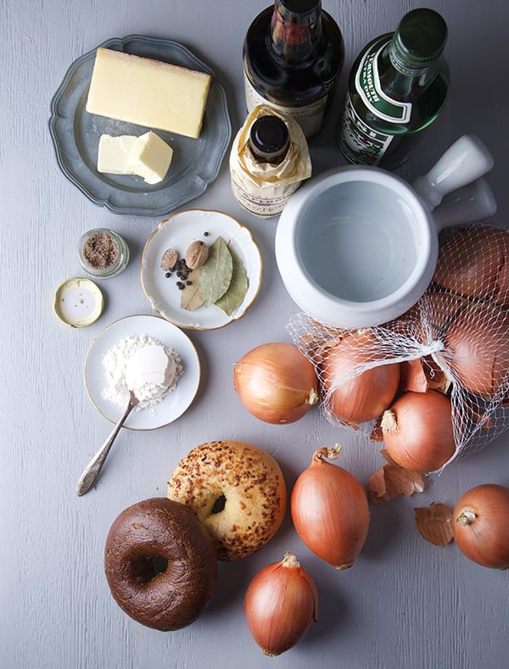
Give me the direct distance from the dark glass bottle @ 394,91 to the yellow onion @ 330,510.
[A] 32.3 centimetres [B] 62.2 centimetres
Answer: A
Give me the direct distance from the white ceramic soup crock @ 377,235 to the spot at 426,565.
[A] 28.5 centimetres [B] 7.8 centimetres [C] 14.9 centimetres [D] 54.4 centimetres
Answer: A
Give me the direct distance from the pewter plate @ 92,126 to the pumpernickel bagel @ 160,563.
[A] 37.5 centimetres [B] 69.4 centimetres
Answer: A
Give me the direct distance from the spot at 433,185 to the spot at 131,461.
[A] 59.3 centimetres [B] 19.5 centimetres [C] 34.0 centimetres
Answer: C
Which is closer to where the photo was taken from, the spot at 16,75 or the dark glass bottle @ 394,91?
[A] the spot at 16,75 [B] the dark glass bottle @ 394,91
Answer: B
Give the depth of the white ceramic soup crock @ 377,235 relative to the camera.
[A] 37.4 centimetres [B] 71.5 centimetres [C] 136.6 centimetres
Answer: B
